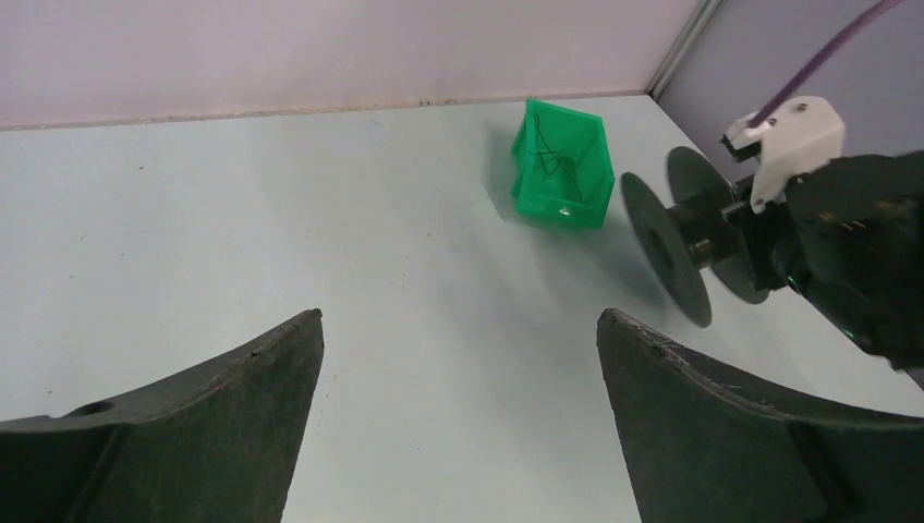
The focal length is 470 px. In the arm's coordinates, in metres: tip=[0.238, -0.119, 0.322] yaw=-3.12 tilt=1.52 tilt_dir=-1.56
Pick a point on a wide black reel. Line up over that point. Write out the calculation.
Wide black reel: at (691, 242)
Spot straight below the gripper: (380, 507)
Error right in the picture: about 0.266 m
Error up in the picture: about 0.214 m
Picture right, in the arm's axes = (cos(yaw), sin(yaw)) = (cos(-3.12), sin(-3.12)) = (-1.000, -0.022)
Picture up, in the arm's axes = (-sin(yaw), cos(yaw)) = (0.022, -1.000)
Move = error right * picture right + error up * picture up = 0.266 * (-1.000, -0.022) + 0.214 * (0.022, -1.000) = (-0.261, -0.220) m
Target = tip + move = (0.238, -0.119) + (-0.261, -0.220) = (-0.023, -0.339) m
Distance to move = sqrt((-0.261)^2 + (-0.220)^2) = 0.341 m
Lined up to begin with (within 0.02 m)? 0.341 >= 0.02, so no
